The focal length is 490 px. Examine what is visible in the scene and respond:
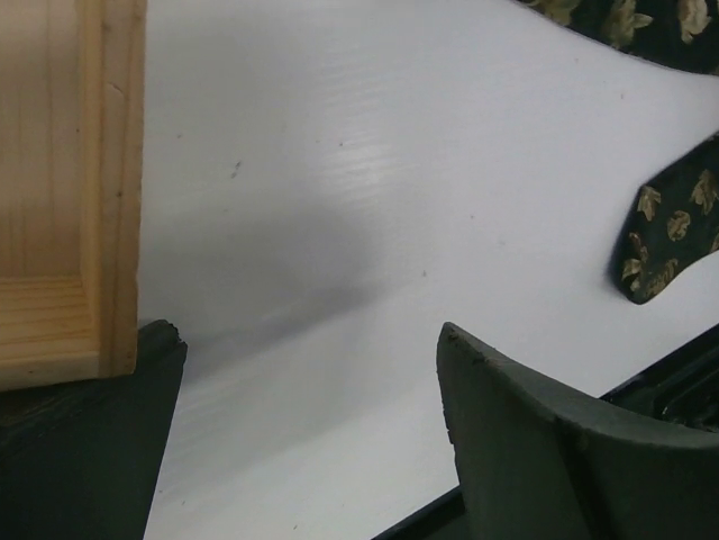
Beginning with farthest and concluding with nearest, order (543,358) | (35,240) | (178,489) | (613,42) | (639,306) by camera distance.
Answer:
(639,306) > (543,358) > (613,42) > (178,489) > (35,240)

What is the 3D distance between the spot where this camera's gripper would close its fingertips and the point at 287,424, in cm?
5.8

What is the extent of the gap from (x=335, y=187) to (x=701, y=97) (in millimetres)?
226

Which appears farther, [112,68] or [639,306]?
[639,306]

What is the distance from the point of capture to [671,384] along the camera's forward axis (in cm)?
37.4

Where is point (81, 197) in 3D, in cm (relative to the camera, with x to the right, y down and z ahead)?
(-6.9, -1.8, 11.6)

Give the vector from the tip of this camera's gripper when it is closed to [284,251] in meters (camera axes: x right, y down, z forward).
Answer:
(-0.009, -0.024, 0.014)

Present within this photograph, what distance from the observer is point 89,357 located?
3.51 inches

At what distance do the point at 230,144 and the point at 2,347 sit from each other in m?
0.081

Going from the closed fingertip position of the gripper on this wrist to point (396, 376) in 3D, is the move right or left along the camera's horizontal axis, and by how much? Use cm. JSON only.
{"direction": "right", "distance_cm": 3.2}

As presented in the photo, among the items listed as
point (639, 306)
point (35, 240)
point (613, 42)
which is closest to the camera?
point (35, 240)

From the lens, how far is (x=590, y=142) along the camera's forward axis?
232 millimetres

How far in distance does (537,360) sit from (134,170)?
0.240m

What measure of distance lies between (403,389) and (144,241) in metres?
0.131

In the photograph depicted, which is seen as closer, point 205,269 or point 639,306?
point 205,269

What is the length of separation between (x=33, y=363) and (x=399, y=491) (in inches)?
7.81

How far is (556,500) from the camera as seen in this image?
0.234 feet

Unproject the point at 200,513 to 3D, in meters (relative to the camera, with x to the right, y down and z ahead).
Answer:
(-0.060, 0.092, 0.178)

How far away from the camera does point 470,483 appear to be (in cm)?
11.3

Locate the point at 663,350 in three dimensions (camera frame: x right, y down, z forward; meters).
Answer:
(0.212, 0.056, 0.355)

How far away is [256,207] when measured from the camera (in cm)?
15.1

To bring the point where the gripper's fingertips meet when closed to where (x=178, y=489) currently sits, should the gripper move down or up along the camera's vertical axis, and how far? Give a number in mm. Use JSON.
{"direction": "down", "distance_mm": 61}

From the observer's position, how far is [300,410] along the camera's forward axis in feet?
0.619

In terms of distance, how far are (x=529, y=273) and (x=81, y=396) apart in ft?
0.670

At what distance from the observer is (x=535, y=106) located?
205 millimetres

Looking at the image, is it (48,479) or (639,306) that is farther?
(639,306)

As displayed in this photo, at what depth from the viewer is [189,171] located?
13.6 centimetres
